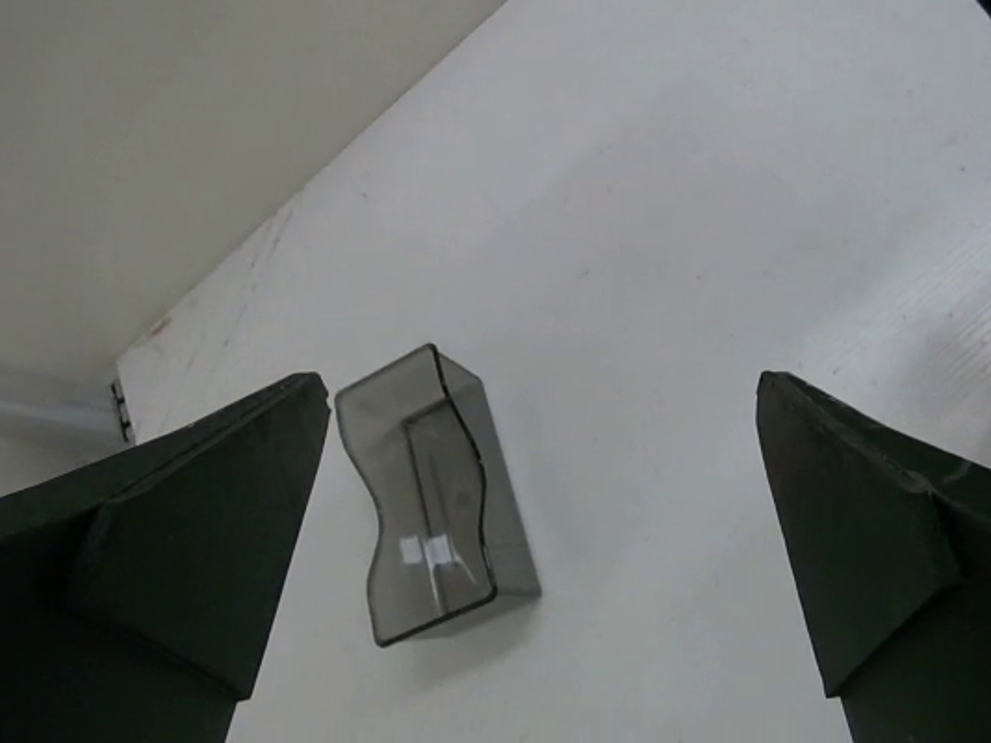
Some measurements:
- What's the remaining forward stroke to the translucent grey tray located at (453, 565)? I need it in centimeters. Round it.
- 8 cm.
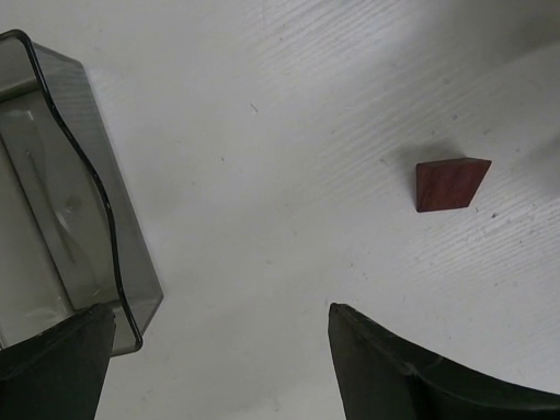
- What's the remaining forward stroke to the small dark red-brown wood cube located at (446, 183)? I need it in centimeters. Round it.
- 10 cm.
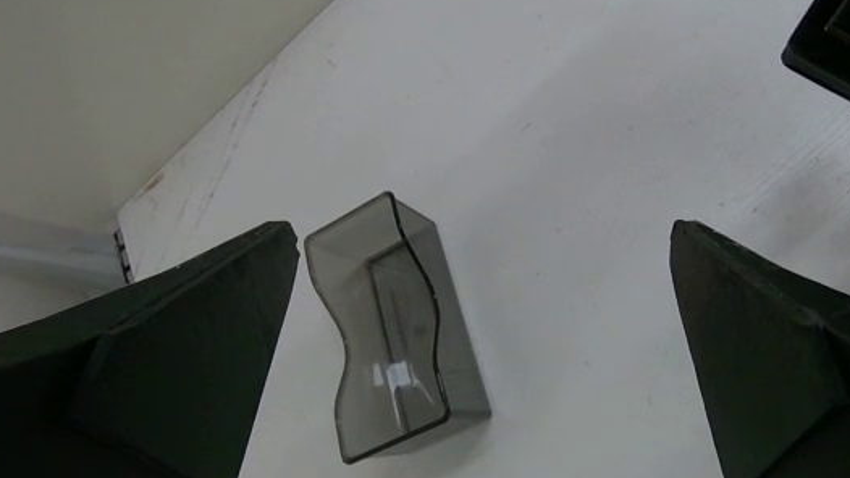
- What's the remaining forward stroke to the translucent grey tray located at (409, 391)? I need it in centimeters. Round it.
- 8 cm.
